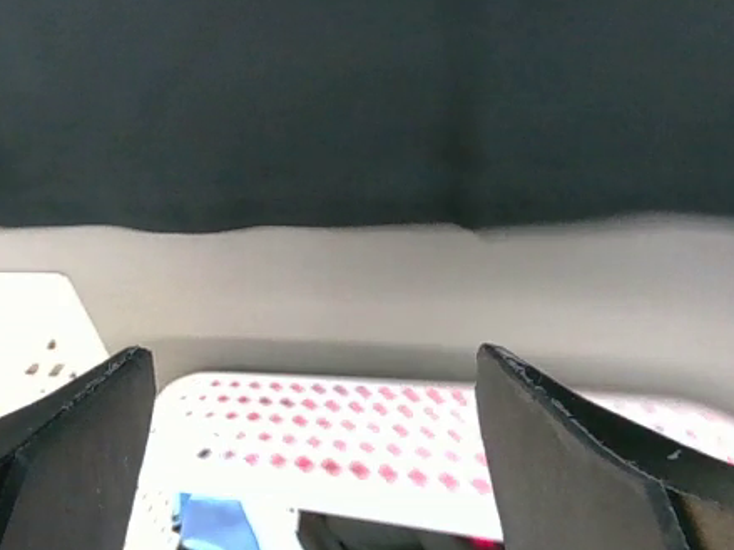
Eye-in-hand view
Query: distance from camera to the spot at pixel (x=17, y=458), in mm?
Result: The camera sees the spot at pixel (x=17, y=458) at a depth of 82 mm.
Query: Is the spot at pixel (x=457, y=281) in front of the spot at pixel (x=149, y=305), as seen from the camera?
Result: Yes
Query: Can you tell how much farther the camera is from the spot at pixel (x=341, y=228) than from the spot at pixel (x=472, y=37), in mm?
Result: The additional distance from the camera to the spot at pixel (x=341, y=228), beyond the spot at pixel (x=472, y=37), is 61 mm.
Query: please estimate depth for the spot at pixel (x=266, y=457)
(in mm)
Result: The estimated depth of the spot at pixel (x=266, y=457) from the camera is 270 mm.
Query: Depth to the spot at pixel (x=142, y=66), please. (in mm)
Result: The spot at pixel (x=142, y=66) lies at roughly 242 mm from the camera.
